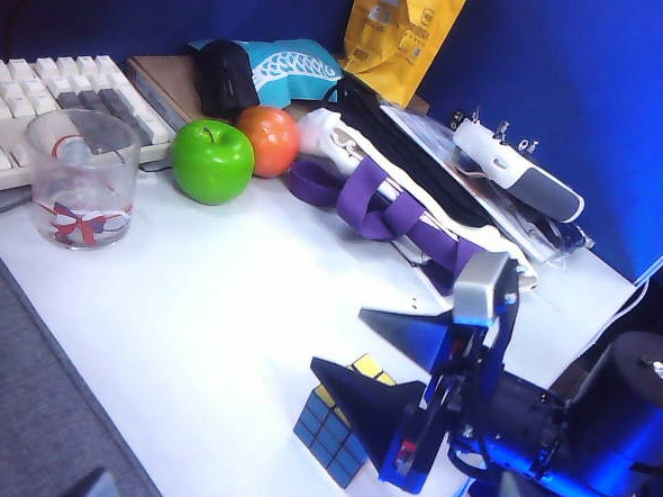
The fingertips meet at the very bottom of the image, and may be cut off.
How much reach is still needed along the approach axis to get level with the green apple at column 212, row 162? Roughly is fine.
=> 40 cm
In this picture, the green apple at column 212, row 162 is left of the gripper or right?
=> left
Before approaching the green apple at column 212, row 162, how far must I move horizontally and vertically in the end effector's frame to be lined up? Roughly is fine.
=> left: 13 cm, down: 6 cm
